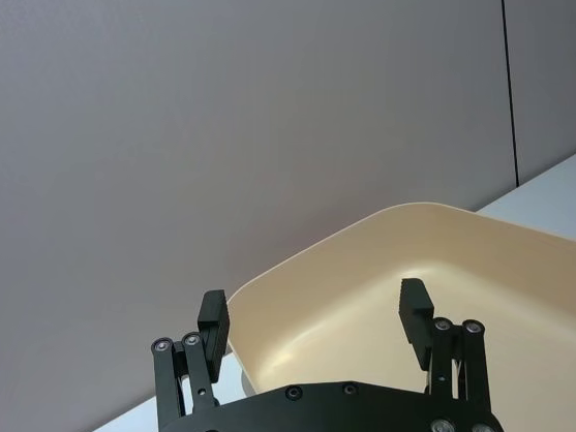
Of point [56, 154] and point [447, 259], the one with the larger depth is point [447, 259].
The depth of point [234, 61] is 345 millimetres.
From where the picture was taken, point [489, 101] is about 500 millimetres away.
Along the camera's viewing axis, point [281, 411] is 119 millimetres out.
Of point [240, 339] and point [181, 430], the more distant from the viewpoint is point [240, 339].
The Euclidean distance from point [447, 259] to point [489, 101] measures 224 millimetres.
